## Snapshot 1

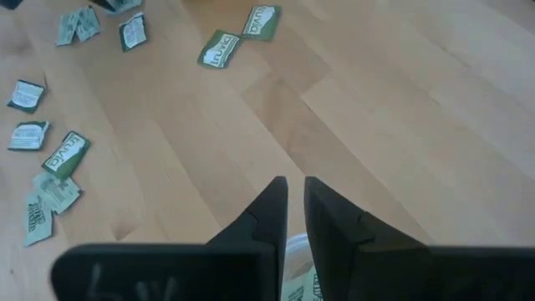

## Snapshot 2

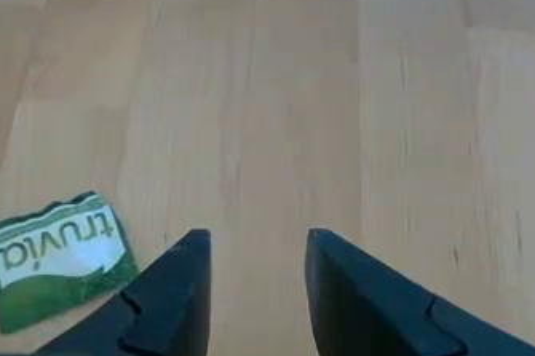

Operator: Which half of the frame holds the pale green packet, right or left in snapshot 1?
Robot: left
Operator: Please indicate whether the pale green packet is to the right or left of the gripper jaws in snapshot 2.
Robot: left
